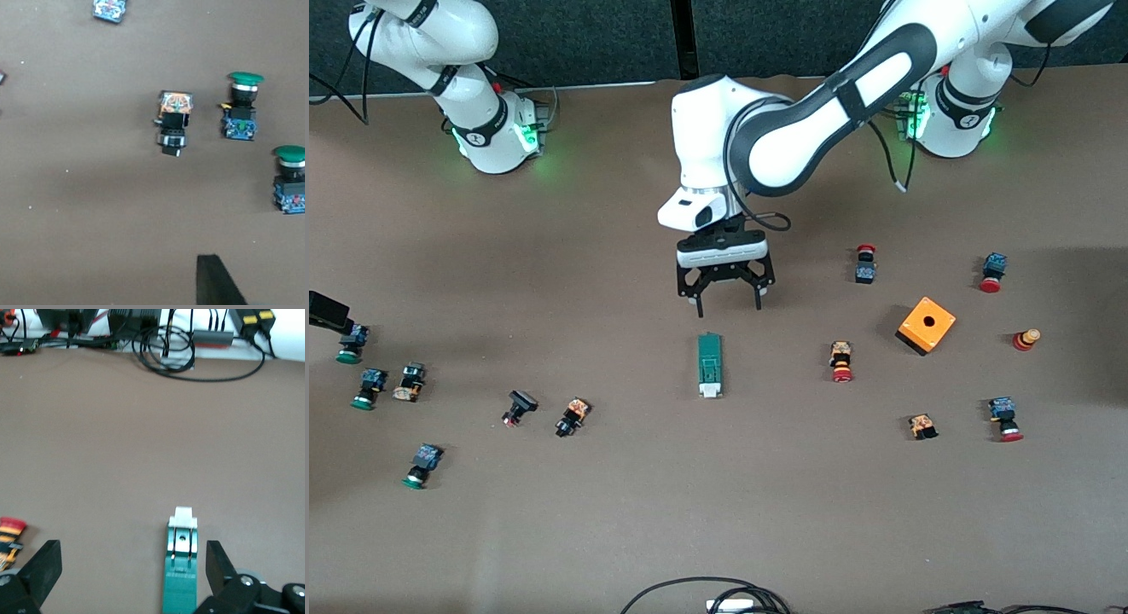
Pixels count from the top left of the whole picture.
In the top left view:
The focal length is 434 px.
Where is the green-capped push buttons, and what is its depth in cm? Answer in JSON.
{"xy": [245, 107], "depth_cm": 50.2}
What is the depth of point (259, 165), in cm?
53.8
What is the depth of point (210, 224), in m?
0.550
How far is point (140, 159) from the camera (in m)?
0.539
